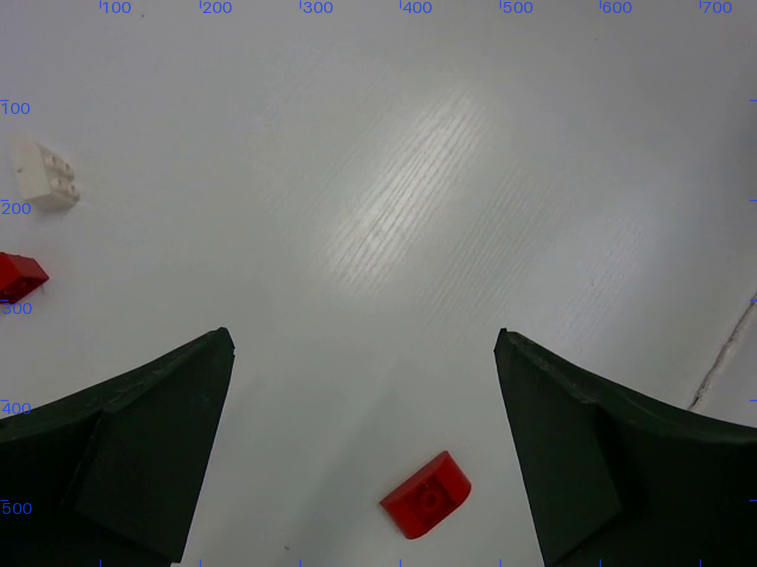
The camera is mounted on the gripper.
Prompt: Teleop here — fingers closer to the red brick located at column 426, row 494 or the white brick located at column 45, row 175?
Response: The red brick.

